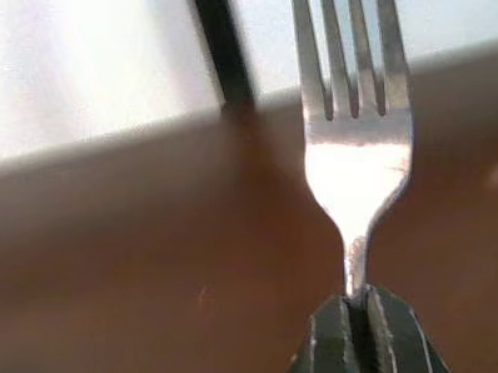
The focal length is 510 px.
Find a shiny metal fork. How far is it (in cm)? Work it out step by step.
Pixel: (357, 124)
Edge pixels: (304, 126), (410, 118)
Size in the image = √((410 - 304)² + (126 - 118)²) = 106 px
Physical size ≈ 2.6 cm
Depth = focal length · physical size / size in the image = 510 · 2.6 / 106 = 12.5 cm
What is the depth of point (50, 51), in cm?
72.7
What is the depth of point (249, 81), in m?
0.66
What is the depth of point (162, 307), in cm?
32.5
